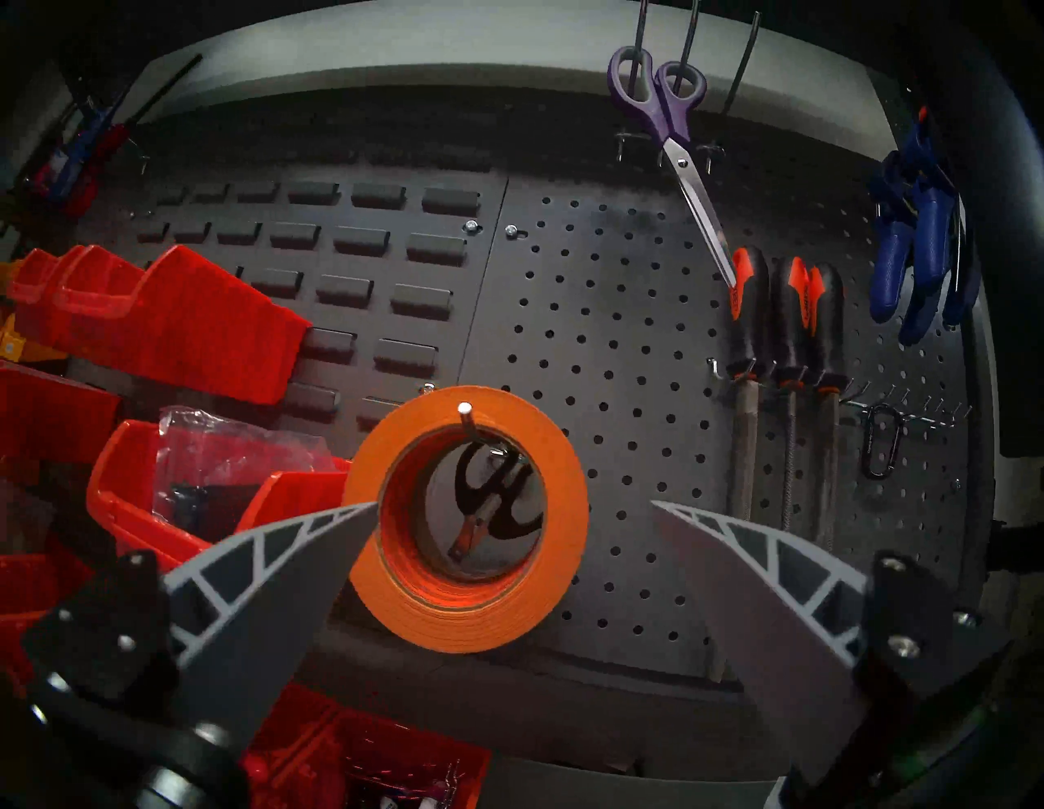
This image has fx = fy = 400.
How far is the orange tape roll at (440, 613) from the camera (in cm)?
17.4
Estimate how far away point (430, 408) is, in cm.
18.1
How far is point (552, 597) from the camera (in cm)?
16.2
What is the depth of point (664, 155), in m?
0.249
